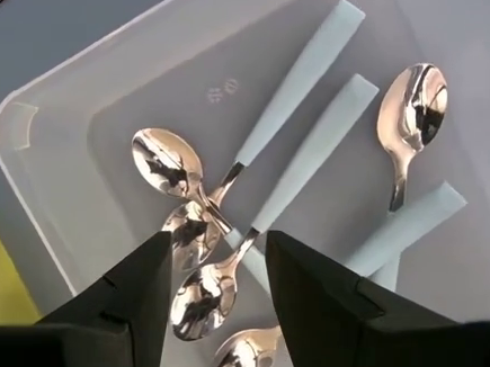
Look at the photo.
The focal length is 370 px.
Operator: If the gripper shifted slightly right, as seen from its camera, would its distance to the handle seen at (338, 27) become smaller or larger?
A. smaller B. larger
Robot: A
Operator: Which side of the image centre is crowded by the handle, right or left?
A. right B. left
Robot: A
